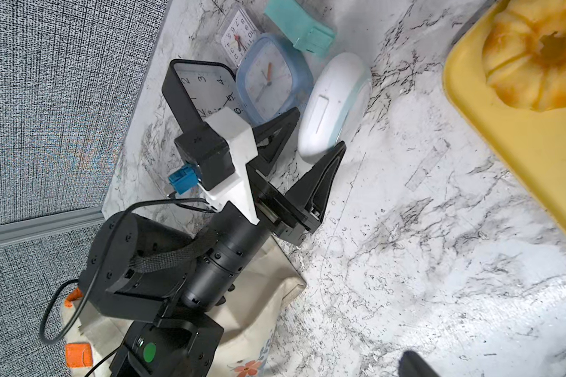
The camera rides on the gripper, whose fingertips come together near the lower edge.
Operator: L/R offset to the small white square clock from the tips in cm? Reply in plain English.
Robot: That's 8.1 centimetres to the left.
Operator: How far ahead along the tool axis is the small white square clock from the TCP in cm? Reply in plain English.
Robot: About 38.9 centimetres along the axis.
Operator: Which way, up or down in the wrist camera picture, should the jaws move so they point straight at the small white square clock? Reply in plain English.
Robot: Up, as the camera sees it.
